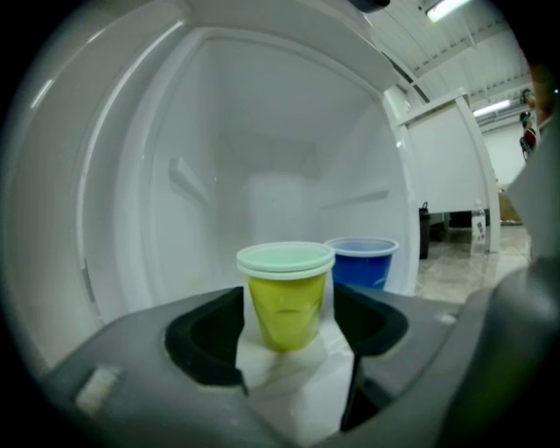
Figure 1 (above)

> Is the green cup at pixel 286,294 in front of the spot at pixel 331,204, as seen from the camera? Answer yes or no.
Yes
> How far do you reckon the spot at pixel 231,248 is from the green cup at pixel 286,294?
Close to 15.3 cm.
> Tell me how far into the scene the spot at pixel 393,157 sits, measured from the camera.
Estimated at 13.4 cm.
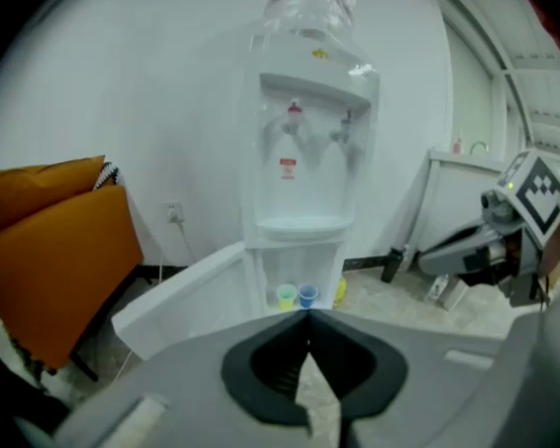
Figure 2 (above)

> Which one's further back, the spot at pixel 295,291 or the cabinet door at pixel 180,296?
It would be the spot at pixel 295,291.
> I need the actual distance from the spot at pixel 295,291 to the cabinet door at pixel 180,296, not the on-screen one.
It comes to 43.0 cm.
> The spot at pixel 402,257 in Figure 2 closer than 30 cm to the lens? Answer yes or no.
No
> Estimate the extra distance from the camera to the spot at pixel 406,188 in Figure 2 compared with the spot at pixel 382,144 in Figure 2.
9.3 cm behind.
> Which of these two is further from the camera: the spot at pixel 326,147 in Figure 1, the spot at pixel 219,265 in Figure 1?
The spot at pixel 326,147 in Figure 1 lies farther out.
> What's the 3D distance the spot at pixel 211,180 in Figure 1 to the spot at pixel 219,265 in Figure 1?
My estimate is 13.1 cm.
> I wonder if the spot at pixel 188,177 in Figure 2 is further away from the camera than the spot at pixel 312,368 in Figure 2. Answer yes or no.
Yes
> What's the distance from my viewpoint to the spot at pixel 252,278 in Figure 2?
It's 40.5 cm away.
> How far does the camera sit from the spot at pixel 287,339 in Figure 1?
I'd say 8.0 cm.
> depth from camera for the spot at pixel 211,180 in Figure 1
17.9 cm or so.
